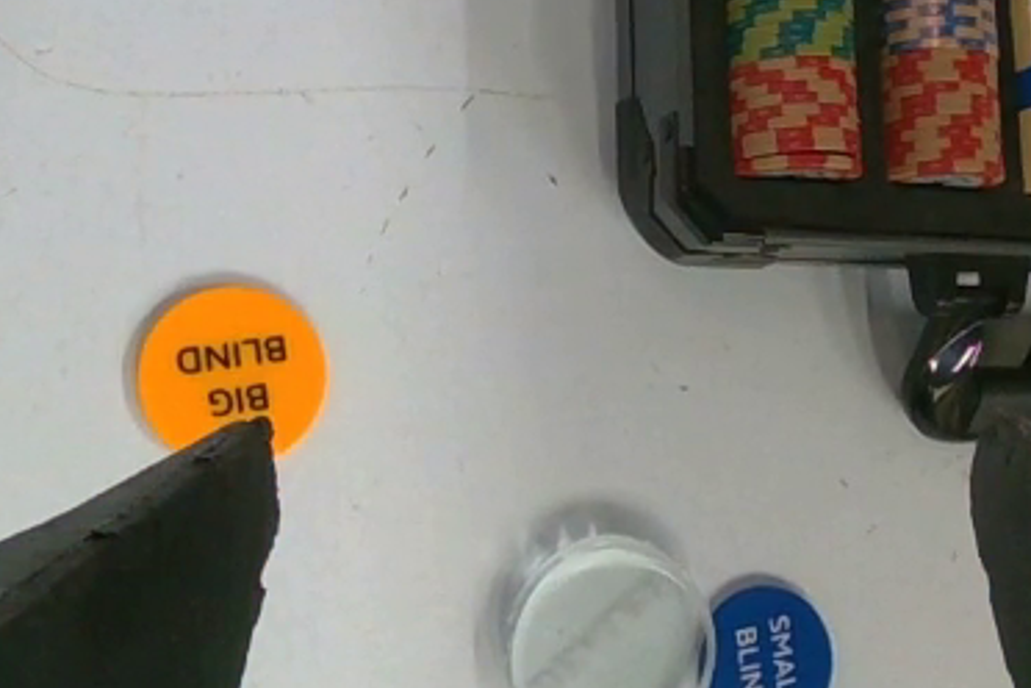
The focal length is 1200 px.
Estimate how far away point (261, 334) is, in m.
0.324
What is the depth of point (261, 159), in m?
0.330
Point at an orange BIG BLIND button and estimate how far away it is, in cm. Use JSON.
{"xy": [228, 359], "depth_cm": 32.0}
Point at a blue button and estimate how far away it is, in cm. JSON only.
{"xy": [774, 656], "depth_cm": 37.8}
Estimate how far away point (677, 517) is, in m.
0.371
